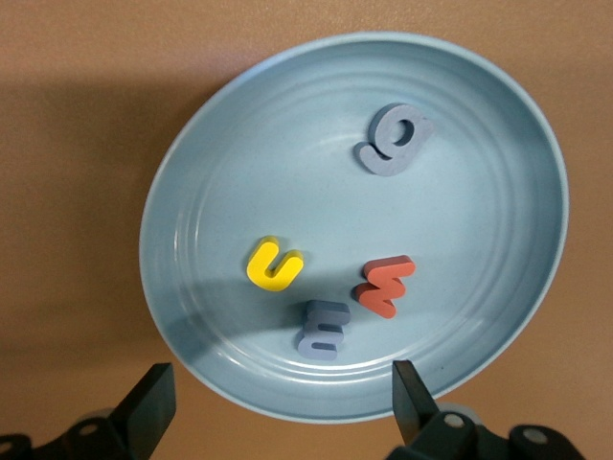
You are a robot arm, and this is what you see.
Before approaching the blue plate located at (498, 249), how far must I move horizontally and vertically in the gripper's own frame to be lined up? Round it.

Move 11 cm right and 5 cm up.

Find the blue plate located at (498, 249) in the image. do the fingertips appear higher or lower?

The fingertips are lower in the image.

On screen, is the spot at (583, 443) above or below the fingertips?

In the photo, the spot at (583, 443) is below the fingertips.

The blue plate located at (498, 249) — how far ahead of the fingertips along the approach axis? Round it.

Close to 4 cm.

